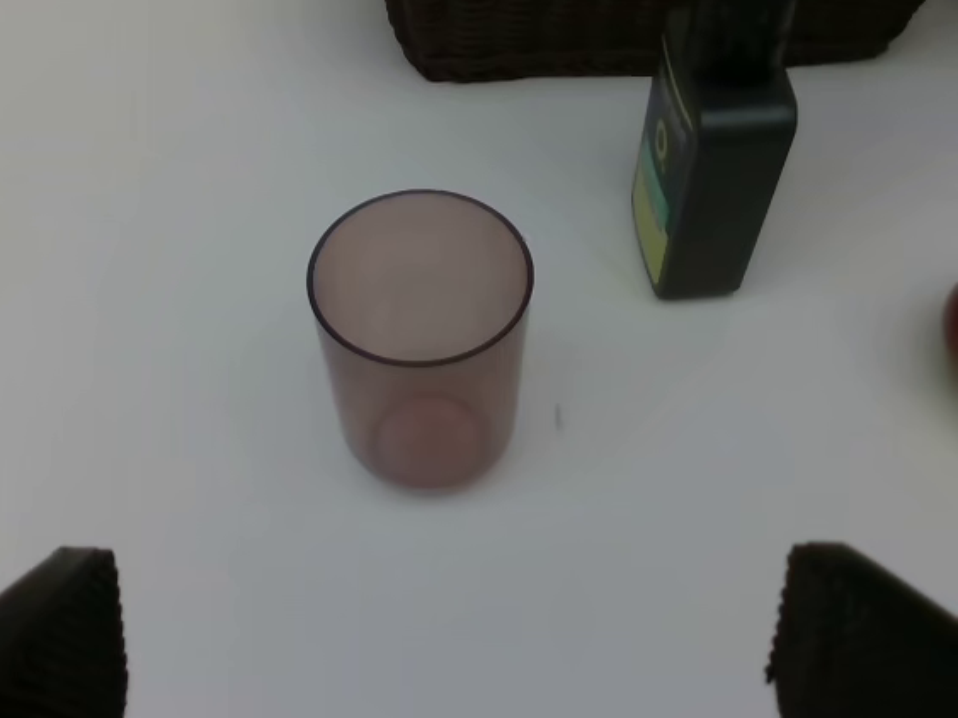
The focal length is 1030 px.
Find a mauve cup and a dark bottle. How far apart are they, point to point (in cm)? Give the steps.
Mauve cup: pixel (422, 274), depth ≈ 36.4 cm
Dark bottle: pixel (722, 108), depth ≈ 35.7 cm
Difference in the image plane ≈ 11.8 cm
Depth difference = 36.4 − 35.7 = 0.7 cm
Straight-line distance = √(difference in the image plane² + depth difference²) = √(11.8² + 0.7²) = 11.8 cm
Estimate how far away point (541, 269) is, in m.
0.454
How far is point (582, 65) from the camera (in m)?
0.519
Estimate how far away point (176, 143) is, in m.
0.492
